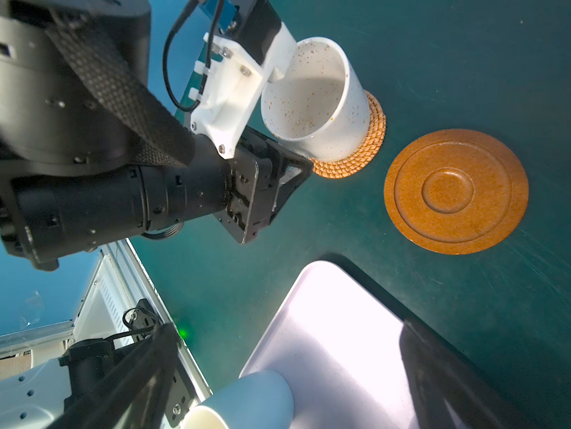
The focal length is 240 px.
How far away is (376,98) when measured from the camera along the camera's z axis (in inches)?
10.68

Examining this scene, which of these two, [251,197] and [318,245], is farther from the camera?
[318,245]

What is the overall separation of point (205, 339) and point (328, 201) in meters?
0.279

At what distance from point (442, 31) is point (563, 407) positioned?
0.320m

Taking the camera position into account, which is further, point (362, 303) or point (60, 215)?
point (362, 303)

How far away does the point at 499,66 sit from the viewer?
217mm

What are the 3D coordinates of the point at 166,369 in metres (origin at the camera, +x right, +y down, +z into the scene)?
(-0.044, 0.053, 0.091)

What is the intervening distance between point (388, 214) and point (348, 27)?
229mm

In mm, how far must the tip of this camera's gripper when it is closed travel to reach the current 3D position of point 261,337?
260

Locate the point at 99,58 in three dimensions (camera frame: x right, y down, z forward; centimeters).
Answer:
(-6.0, -4.7, 7.3)

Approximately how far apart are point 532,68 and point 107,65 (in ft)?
1.029

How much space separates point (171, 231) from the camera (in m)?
0.163

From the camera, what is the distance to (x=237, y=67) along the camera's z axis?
0.151 meters

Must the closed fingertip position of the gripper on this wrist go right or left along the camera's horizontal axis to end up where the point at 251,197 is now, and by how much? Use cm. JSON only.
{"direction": "left", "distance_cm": 2.1}

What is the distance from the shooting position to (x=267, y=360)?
32.2cm

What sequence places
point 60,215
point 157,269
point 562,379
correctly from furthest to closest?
1. point 157,269
2. point 562,379
3. point 60,215

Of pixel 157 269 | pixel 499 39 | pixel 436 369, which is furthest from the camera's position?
pixel 157 269

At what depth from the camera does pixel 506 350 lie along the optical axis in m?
0.207

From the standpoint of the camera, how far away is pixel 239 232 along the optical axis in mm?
178

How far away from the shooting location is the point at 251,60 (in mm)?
145

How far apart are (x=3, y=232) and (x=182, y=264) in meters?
0.337

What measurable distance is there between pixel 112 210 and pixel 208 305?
11.85 inches

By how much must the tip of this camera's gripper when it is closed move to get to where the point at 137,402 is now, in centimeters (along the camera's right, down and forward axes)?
(-4.4, 1.1, -1.9)

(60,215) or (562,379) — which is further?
(562,379)

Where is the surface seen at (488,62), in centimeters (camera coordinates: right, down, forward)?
(19.3, -13.5, 22.2)

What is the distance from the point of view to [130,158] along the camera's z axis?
4.51 inches

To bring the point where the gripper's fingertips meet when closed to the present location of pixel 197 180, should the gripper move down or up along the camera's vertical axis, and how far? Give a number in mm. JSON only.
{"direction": "up", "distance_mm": 65}
